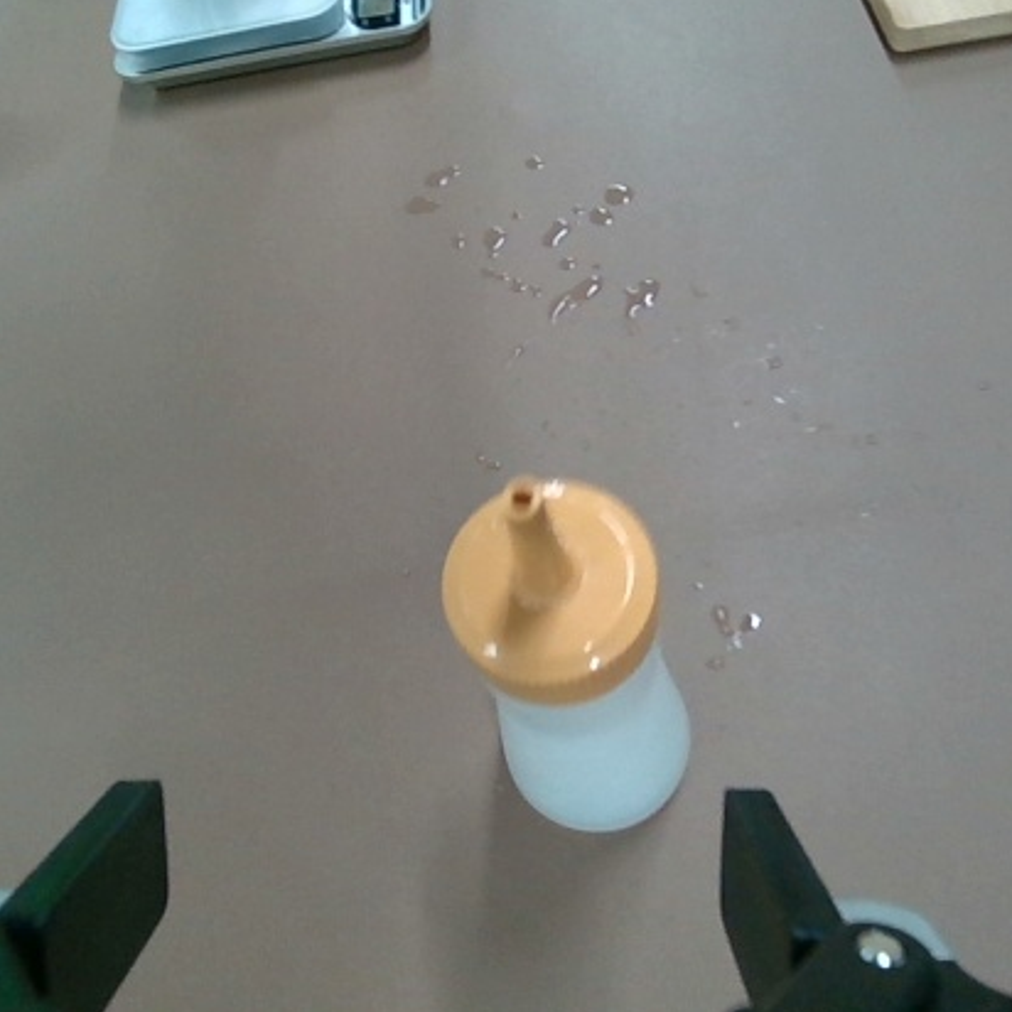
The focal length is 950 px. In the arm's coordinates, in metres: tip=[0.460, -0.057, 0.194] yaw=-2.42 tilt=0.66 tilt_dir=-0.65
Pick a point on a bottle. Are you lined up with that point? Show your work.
Bottle: pixel (548, 573)
Going straight down, the gripper lands at: (572, 912)
Error right in the image ≈ 0.015 m (measured parallel to the ground, though from here the point appears left of the landing spot)
Error up in the image ≈ 0.057 m
Image right, in the arm's axes = (cos(yaw), sin(yaw)) = (cos(-2.42), sin(-2.42)) = (-0.751, -0.661)
Image up, in the arm's axes = (-sin(yaw), cos(yaw)) = (0.661, -0.751)
Move = error right × image right + error up × image up = 0.015 × (-0.751, -0.661) + 0.057 × (0.661, -0.751) = (0.026, -0.053) m
Target = tip + move = (0.460, -0.057) + (0.026, -0.053) = (0.486, -0.110) m
Distance to move = √(0.026² + (-0.053)²) = 0.059 m
Lined up (within 0.02 m)? 0.059 ≥ 0.02, so no
